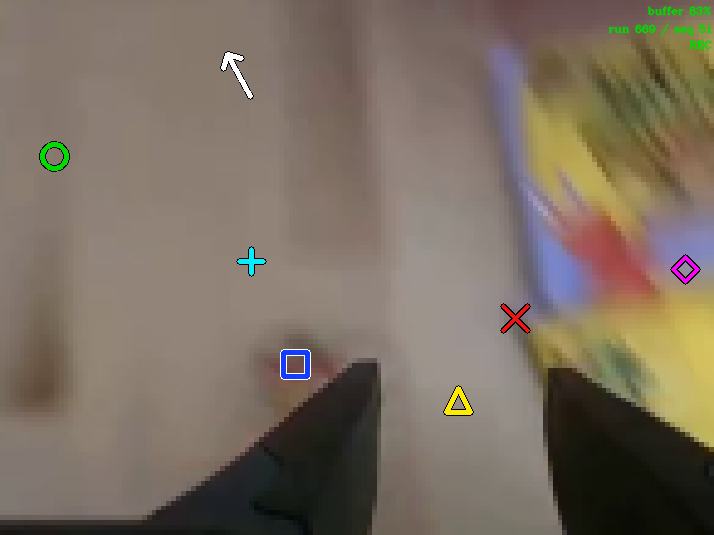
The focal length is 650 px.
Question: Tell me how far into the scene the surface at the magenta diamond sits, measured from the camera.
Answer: 160 mm.

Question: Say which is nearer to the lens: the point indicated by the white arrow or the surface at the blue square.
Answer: The surface at the blue square.

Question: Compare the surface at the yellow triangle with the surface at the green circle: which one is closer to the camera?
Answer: The surface at the yellow triangle.

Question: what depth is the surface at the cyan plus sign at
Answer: 187 mm.

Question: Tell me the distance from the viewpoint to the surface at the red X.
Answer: 171 mm.

